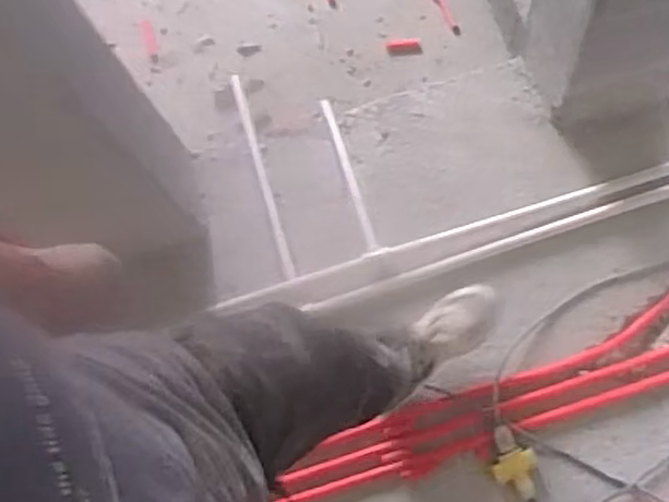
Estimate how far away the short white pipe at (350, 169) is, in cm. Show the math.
Opposite edges: (325, 99), (374, 252)
Physical span: about 35.3 cm
Span in pixels = sqrt((374 - 325)^2 + (252 - 99)^2) = 161 px
Focal length: about 770 px
Depth = focal length * physical span / span in pixels = 770 * 35.3 / 161 = 168.8 cm
